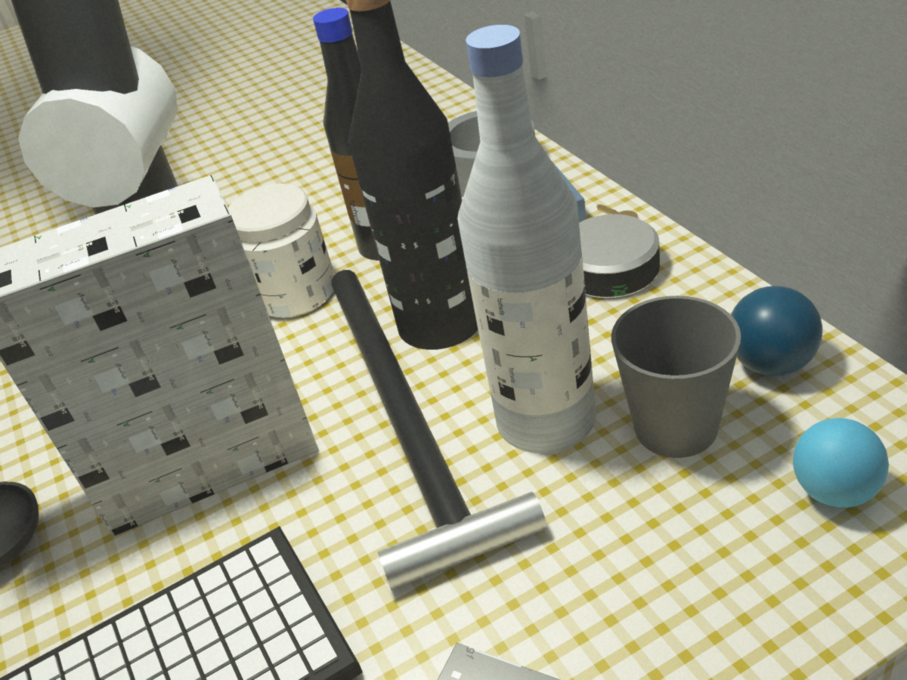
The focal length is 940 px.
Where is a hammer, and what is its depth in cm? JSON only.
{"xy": [428, 464], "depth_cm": 65.9}
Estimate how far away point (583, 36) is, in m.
3.20
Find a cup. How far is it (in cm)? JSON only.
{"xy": [676, 350], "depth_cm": 67.6}
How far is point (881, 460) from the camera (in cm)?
57.6
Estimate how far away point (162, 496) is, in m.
0.69
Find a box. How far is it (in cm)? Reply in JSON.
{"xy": [150, 354], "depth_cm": 61.5}
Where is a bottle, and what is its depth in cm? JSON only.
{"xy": [524, 262], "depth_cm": 57.2}
